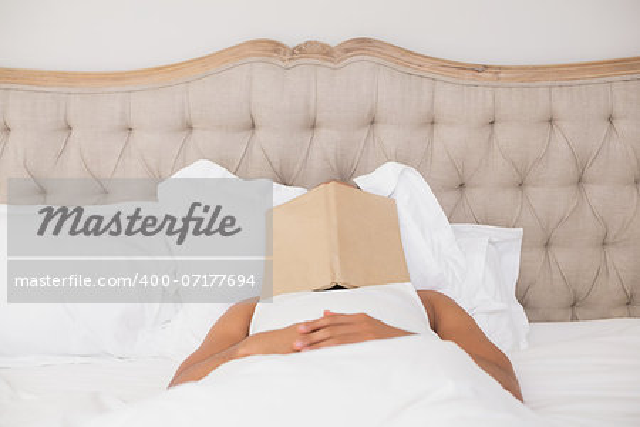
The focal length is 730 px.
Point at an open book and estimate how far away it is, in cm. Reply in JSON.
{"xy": [336, 241], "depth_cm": 150.0}
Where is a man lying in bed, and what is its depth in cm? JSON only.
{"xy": [340, 333], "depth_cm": 122.3}
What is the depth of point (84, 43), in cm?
190.8
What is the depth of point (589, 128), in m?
1.774
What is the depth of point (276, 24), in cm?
187.9
